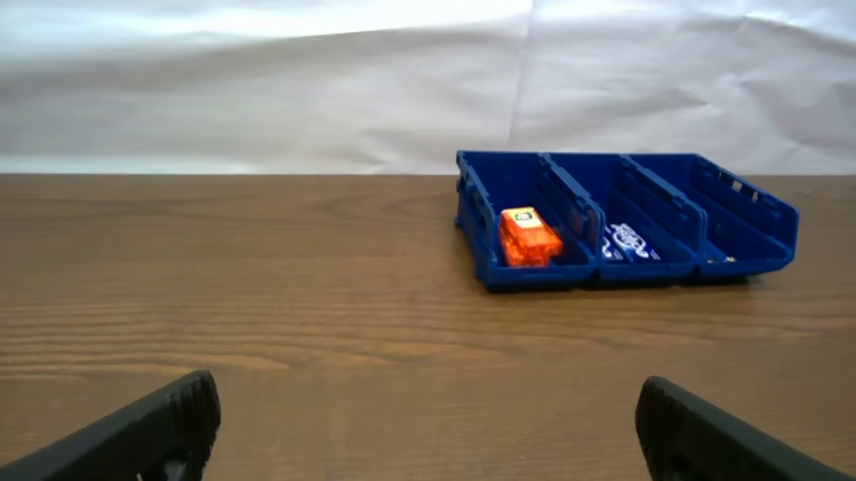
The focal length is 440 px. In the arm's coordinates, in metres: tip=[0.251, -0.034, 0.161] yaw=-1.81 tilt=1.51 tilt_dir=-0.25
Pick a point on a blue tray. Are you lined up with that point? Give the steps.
Blue tray: pixel (705, 218)
Going straight down, the gripper lands: below the picture
Gap right in the picture: about 0.243 m
Gap up in the picture: about 0.290 m
Picture right, in the arm's axes = (cos(yaw), sin(yaw)) = (cos(-1.81), sin(-1.81)) = (-0.237, -0.972)
Picture up, in the arm's axes = (-sin(yaw), cos(yaw)) = (0.972, -0.237)
Move = gap right * picture right + gap up * picture up = 0.243 * (-0.237, -0.972) + 0.290 * (0.972, -0.237) = (0.224, -0.305) m
Target = tip + move = (0.251, -0.034) + (0.224, -0.305) = (0.475, -0.339) m
Distance to move = sqrt(0.224^2 + (-0.305)^2) = 0.378 m
Lined up (within 0.02 m)? 0.378 >= 0.02, so no
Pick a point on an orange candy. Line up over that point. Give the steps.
Orange candy: pixel (530, 241)
Going straight down, the gripper lands: below the picture
Gap right in the picture: about 0.093 m
Gap up in the picture: about 0.284 m
Picture right, in the arm's axes = (cos(yaw), sin(yaw)) = (cos(-1.81), sin(-1.81)) = (-0.237, -0.972)
Picture up, in the arm's axes = (-sin(yaw), cos(yaw)) = (0.972, -0.237)
Move = gap right * picture right + gap up * picture up = 0.093 * (-0.237, -0.972) + 0.284 * (0.972, -0.237) = (0.254, -0.158) m
Target = tip + move = (0.251, -0.034) + (0.254, -0.158) = (0.505, -0.192) m
Distance to move = sqrt(0.254^2 + (-0.158)^2) = 0.299 m
Lined up before the move (within 0.02 m)? 0.299 >= 0.02, so no
